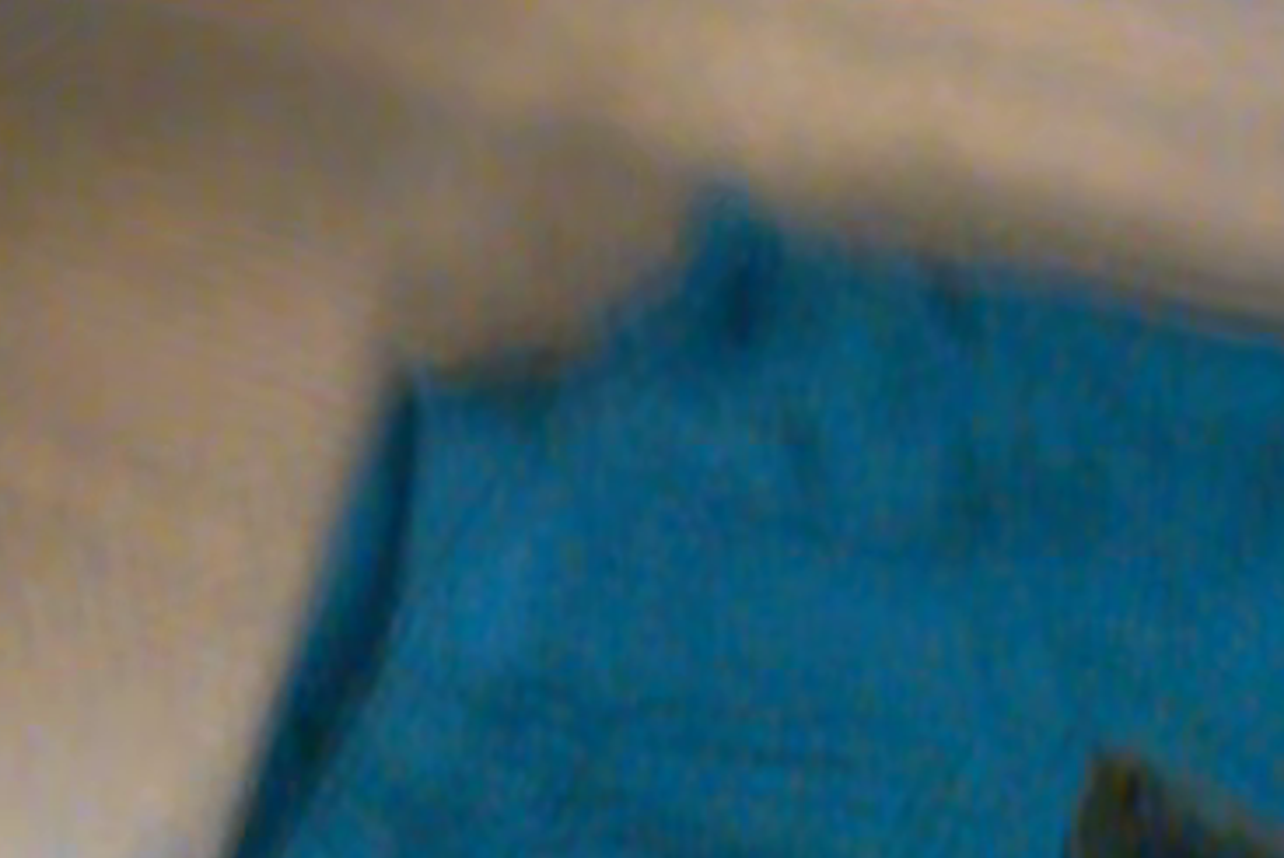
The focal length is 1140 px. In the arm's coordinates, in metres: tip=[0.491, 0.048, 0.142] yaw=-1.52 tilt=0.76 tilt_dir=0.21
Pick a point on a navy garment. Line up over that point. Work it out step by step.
Navy garment: at (918, 530)
Where the gripper would land: (623, 774)
Error right in the picture ≈ 0.064 m
Error up in the picture ≈ 0.050 m
Picture right, in the arm's axes = (cos(yaw), sin(yaw)) = (cos(-1.52), sin(-1.52)) = (0.051, -0.999)
Picture up, in the arm's axes = (-sin(yaw), cos(yaw)) = (0.999, 0.051)
Move = error right × picture right + error up × picture up = 0.064 × (0.051, -0.999) + 0.050 × (0.999, 0.051) = (0.053, -0.061) m
Target = tip + move = (0.491, 0.048) + (0.053, -0.061) = (0.544, -0.013) m
Length of the move = √(0.053² + (-0.061)²) = 0.081 m
Already lined up (within 0.02 m)? 0.081 ≥ 0.02, so no
